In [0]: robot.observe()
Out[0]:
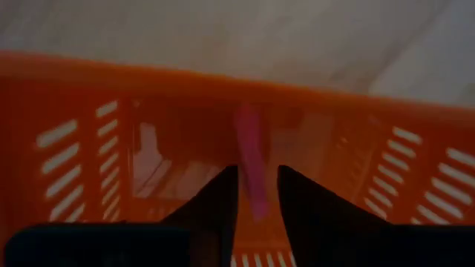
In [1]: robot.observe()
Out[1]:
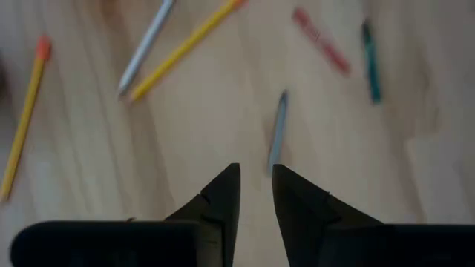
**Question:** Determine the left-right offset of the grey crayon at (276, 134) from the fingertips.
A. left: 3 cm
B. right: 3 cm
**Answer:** B.

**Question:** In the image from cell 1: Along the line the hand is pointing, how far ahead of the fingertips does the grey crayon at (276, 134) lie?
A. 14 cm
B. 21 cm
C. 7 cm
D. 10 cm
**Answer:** A.

